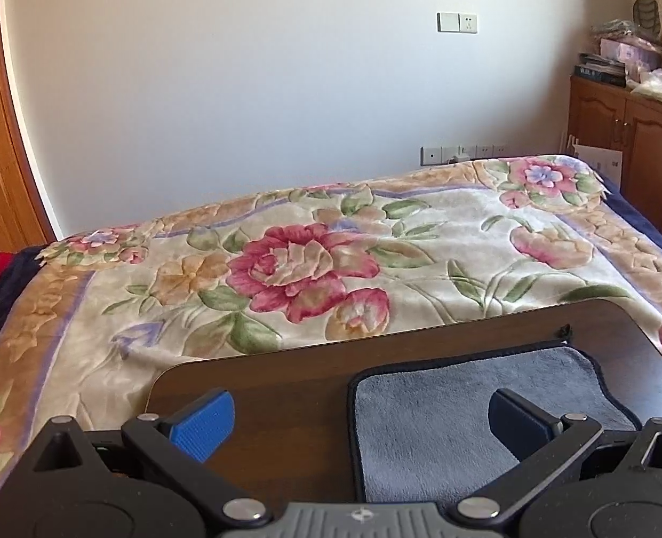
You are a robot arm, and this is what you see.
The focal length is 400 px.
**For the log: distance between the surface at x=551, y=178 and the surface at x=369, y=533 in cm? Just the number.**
95

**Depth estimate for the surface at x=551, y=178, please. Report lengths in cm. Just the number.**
81

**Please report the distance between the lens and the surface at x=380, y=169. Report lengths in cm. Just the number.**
157

